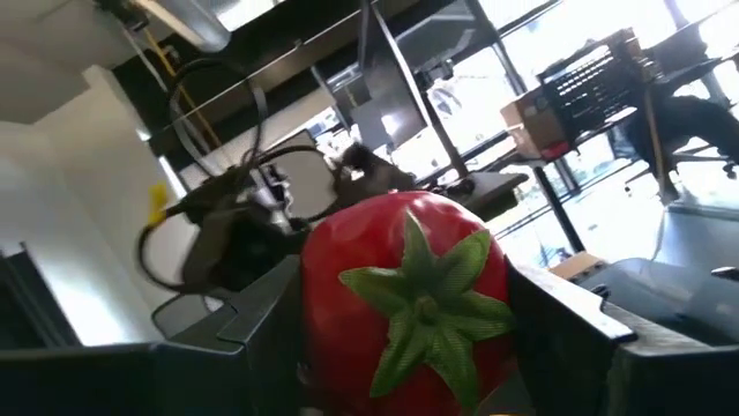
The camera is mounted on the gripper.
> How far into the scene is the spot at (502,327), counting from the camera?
The scene depth at the spot at (502,327) is 9 centimetres.
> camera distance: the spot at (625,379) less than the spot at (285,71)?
yes
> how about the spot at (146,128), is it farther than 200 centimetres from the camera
yes
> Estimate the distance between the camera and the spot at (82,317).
Looking through the camera, the spot at (82,317) is about 274 centimetres away.
